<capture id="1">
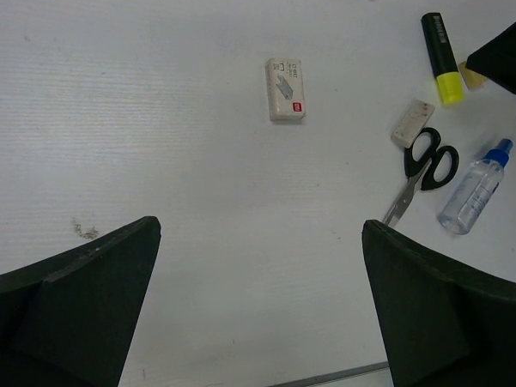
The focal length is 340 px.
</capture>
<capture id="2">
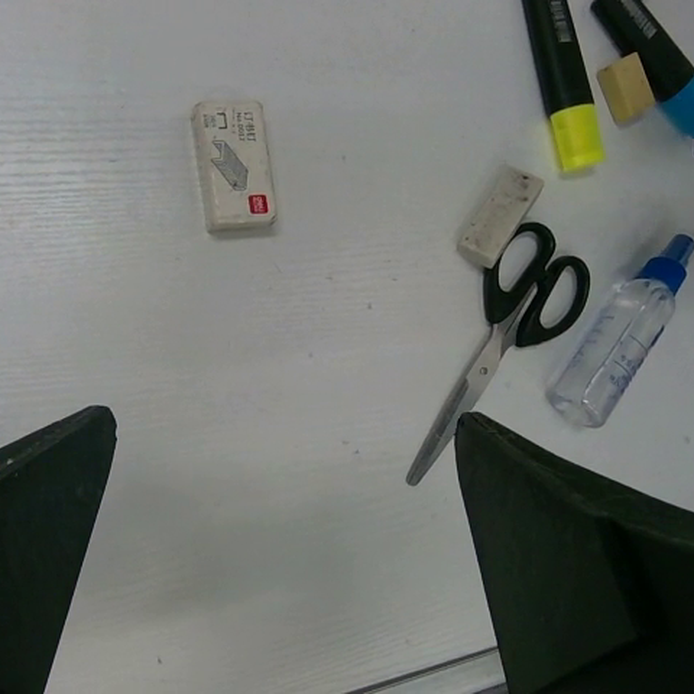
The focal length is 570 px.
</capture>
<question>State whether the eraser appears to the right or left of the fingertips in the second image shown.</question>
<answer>left</answer>
